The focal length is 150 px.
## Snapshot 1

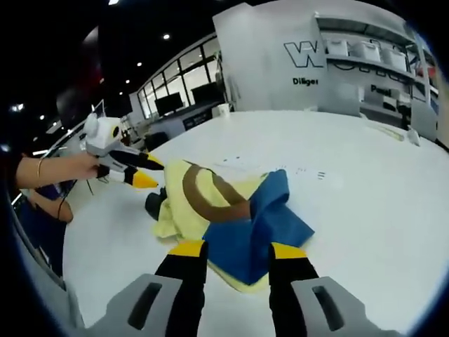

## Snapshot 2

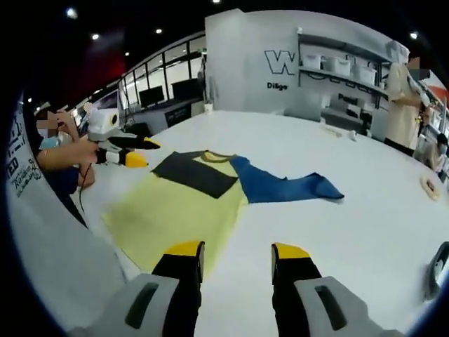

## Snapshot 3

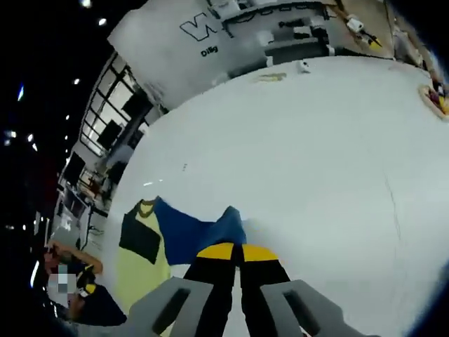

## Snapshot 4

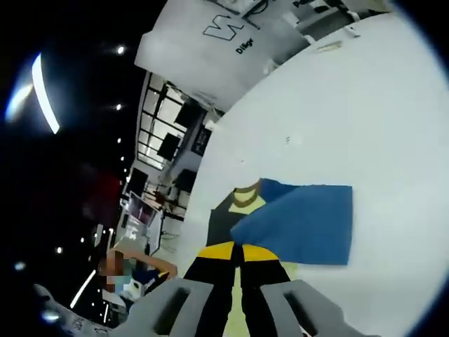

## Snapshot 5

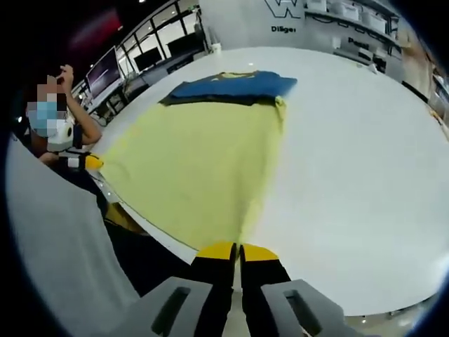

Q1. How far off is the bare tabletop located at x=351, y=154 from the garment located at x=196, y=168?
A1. Looks like 20.9 centimeters.

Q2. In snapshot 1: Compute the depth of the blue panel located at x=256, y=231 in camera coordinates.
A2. Looks like 17.2 centimeters.

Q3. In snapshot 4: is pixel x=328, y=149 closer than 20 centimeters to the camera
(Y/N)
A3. N

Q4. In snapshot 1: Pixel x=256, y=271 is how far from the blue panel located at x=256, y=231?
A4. Around 4.9 centimeters, point to point.

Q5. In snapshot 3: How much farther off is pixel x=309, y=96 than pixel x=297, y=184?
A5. Roughly 10.4 centimeters.

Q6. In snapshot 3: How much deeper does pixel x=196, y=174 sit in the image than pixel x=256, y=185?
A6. Something like 11.6 centimeters.

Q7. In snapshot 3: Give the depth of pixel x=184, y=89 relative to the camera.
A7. It's roughly 228.1 centimeters from the lens.

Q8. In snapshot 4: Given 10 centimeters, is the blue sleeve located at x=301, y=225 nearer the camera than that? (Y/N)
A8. N

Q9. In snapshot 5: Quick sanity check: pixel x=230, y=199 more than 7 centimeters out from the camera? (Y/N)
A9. Y

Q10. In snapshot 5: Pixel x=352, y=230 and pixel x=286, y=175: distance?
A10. It's about 9.7 centimeters.

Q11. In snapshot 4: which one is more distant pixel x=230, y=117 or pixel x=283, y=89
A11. That's pixel x=230, y=117.

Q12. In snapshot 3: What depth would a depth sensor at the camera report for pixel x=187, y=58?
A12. That's 182.2 centimeters.

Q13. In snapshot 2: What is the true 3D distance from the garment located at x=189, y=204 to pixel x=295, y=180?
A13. Just about 27.0 centimeters.

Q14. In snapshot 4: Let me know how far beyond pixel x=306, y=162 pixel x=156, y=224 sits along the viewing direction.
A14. It's 54.4 centimeters deeper.

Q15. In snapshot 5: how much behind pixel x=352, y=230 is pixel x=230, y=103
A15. Just about 16.9 centimeters.

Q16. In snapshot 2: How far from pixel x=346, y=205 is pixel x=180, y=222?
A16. 38.0 centimeters or so.

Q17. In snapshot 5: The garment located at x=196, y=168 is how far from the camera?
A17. It's 18.8 centimeters away.

